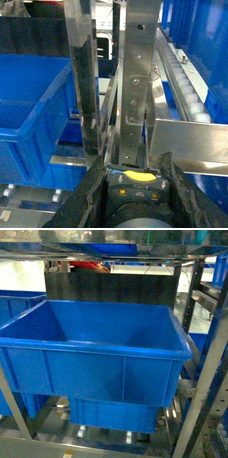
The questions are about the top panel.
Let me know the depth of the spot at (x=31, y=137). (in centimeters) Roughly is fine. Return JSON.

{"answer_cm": 34}

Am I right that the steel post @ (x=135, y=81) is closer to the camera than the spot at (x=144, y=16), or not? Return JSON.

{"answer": false}

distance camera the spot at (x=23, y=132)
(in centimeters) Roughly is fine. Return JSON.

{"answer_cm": 31}

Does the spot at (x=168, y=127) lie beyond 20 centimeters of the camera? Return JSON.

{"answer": true}

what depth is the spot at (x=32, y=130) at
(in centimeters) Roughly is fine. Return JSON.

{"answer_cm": 33}

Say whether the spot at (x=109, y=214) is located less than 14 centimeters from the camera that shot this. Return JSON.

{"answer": true}

